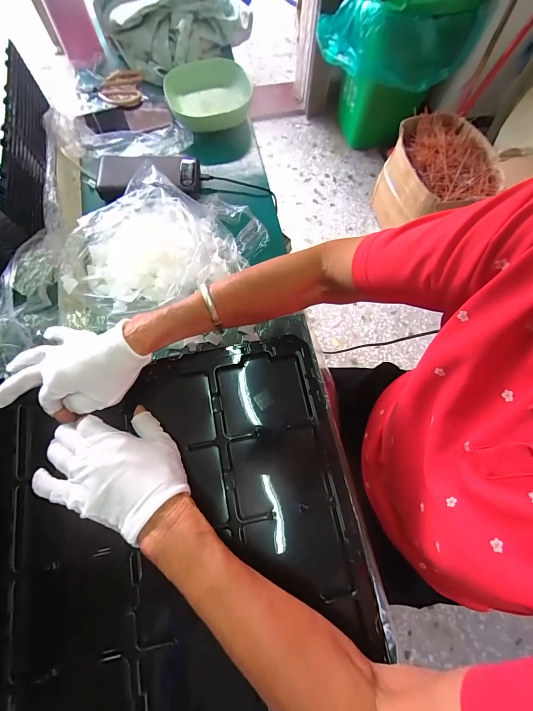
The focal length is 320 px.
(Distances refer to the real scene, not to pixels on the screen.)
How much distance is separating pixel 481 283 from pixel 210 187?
0.445 m

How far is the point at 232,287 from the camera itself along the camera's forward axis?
1.088ft

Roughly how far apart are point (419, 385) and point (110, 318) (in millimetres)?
379

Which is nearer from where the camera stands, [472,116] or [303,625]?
[303,625]

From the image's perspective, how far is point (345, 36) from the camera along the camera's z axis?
1.186 m

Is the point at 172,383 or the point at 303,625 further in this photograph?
the point at 172,383

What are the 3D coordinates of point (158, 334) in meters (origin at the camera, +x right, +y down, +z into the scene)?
(-0.105, -0.021, 0.316)

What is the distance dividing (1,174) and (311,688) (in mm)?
620

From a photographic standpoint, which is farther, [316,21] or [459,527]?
[316,21]

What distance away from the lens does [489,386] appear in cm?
24.9

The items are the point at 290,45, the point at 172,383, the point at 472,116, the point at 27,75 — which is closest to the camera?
the point at 172,383

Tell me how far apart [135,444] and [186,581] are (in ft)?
0.404

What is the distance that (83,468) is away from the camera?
0.293 meters

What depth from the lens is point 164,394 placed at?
370mm

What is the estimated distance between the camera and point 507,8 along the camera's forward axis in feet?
3.791

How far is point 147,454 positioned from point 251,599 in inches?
5.85

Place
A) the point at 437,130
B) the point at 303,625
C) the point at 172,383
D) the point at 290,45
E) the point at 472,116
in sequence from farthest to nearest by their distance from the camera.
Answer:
the point at 290,45, the point at 472,116, the point at 437,130, the point at 172,383, the point at 303,625

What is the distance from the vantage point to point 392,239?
0.975 feet

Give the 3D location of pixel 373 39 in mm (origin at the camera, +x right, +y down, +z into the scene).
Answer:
(382, -1124, 1154)

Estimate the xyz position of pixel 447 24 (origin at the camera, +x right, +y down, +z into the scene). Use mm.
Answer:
(649, -1184, 1160)

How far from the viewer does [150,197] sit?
467 mm

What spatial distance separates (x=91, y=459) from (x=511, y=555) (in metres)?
0.334

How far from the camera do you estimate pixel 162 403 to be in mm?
368
